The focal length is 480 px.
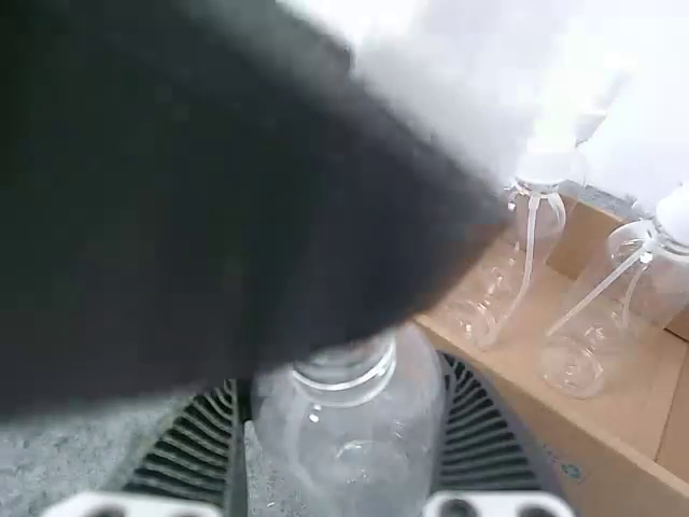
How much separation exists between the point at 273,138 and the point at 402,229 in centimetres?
2.5

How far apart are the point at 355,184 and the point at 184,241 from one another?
25 mm

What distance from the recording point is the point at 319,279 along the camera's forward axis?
7.8 cm

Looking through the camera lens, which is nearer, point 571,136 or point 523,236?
point 571,136

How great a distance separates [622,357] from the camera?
11.20 inches

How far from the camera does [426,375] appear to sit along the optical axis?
0.109 metres

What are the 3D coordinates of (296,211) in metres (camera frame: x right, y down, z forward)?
(-0.008, -0.007, 0.068)

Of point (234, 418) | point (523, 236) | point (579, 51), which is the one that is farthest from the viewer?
point (579, 51)

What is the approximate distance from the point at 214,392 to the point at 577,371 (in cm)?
23.2

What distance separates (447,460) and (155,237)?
6.4 cm

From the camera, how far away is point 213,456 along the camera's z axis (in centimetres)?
8.8

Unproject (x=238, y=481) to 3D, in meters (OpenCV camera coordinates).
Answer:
(-0.020, 0.039, 0.086)

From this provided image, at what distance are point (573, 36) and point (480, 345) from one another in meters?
0.264

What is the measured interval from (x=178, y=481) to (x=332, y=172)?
0.057 m

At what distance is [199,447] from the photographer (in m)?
0.089

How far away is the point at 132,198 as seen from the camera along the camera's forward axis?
0.200ft

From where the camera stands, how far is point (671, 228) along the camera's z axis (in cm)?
19.2

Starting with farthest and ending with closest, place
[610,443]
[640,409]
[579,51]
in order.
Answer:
1. [579,51]
2. [640,409]
3. [610,443]

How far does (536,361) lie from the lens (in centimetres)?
27.3

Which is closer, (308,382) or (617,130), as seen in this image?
(308,382)

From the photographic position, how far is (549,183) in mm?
200

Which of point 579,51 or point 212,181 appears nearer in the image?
point 212,181

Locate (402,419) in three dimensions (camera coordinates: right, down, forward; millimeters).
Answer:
(10, 34, 104)
